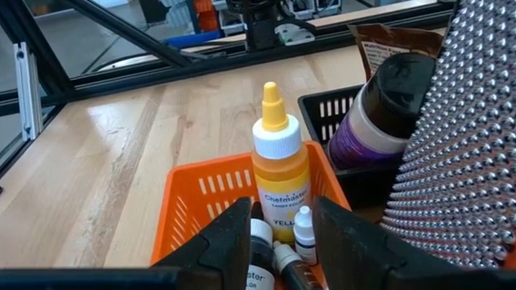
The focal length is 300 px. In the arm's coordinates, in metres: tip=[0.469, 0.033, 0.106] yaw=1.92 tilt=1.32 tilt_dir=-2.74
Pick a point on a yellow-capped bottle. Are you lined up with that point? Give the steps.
Yellow-capped bottle: pixel (272, 175)
Where the gripper would land if lowered straight down: below the image
Error right in the image ≈ -0.004 m
Error up in the image ≈ 0.056 m
Image right, in the arm's axes = (cos(yaw), sin(yaw)) = (cos(1.92), sin(1.92)) = (-0.342, 0.940)
Image up, in the arm's axes = (-sin(yaw), cos(yaw)) = (-0.940, -0.342)
Move = error right × image right + error up × image up = -0.004 × (-0.342, 0.940) + 0.056 × (-0.940, -0.342) = (-0.051, -0.023) m
Target = tip + move = (0.469, 0.033) + (-0.051, -0.023) = (0.418, 0.010) m
Distance to move = √((-0.051)² + (-0.023)²) = 0.056 m
Lined up (within 0.02 m)? 0.056 ≥ 0.02, so no
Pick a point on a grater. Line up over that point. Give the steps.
Grater: pixel (469, 137)
Where the gripper would land if lowered straight down: below the image
Error right in the image ≈ 0.066 m
Error up in the image ≈ 0.005 m
Image right, in the arm's axes = (cos(yaw), sin(yaw)) = (cos(1.92), sin(1.92)) = (-0.342, 0.940)
Image up, in the arm's axes = (-sin(yaw), cos(yaw)) = (-0.940, -0.342)
Move = error right × image right + error up × image up = 0.066 × (-0.342, 0.940) + 0.005 × (-0.940, -0.342) = (-0.027, 0.060) m
Target = tip + move = (0.469, 0.033) + (-0.027, 0.060) = (0.442, 0.093) m
Distance to move = √((-0.027)² + 0.060²) = 0.066 m
Lined up already (within 0.02 m)? 0.066 ≥ 0.02, so no
